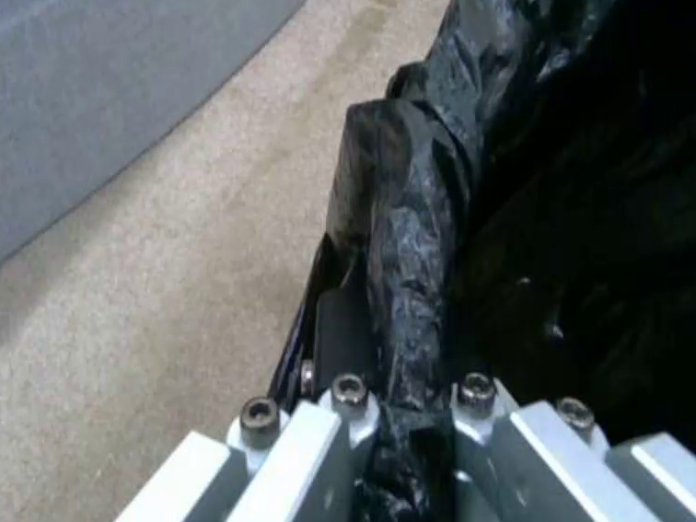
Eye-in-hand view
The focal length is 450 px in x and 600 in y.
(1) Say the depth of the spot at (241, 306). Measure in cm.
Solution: 47.6
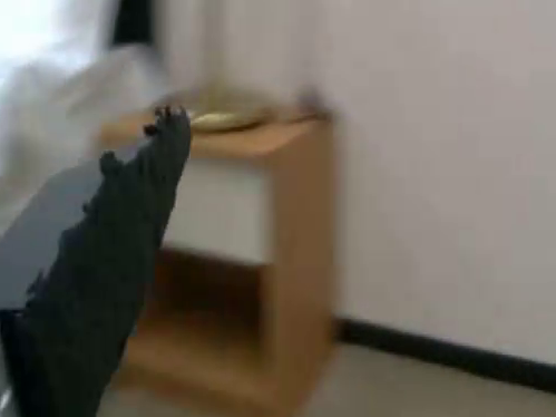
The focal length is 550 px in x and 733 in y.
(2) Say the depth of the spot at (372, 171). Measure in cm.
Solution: 121.5
